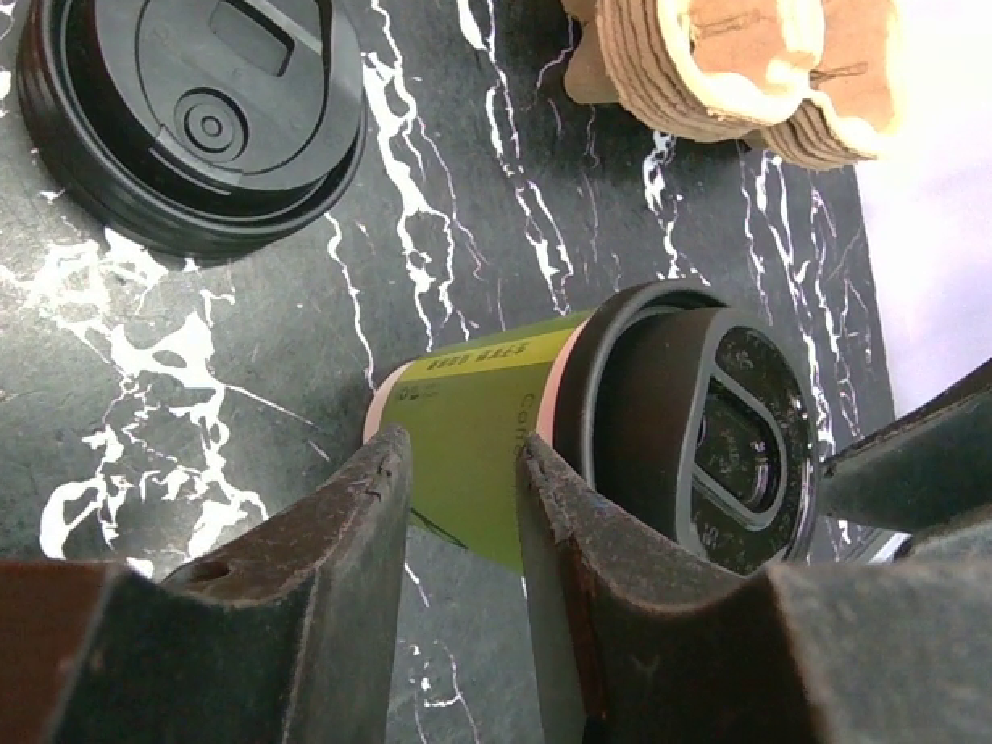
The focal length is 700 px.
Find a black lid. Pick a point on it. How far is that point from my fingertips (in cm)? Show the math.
Where the fingertips would meet: at (460, 446), depth ≈ 14.9 cm
Black lid: at (191, 94), depth ≈ 17.1 cm
Forward = object depth − fingertip depth = 17.1 − 14.9 = 2.2 cm
Right of the fingertips ≈ -6.7 cm
Down from the fingertips ≈ -8.4 cm
Straight-line distance = √(forward² + right² + down²) = √(2.2² + (-6.7)² + (-8.4)²) = 11.0 cm
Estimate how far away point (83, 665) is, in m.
0.032
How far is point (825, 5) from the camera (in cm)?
35.8
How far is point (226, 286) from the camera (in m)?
0.211
